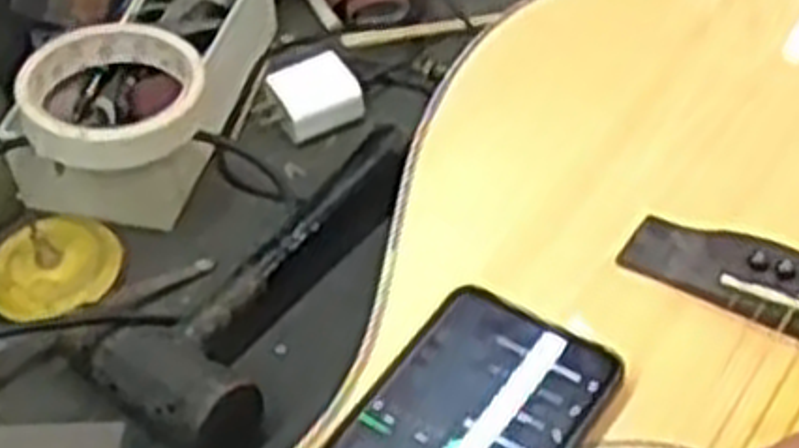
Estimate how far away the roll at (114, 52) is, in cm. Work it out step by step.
Opposite edges: (12, 94), (203, 94)
Real size ≈ 9.8 cm
Apparent size = 203 - 12 = 191 px
Focal length ≈ 1430 px
Distance = focal length · real size / apparent size = 1430 · 9.8 / 191 = 73.4 cm
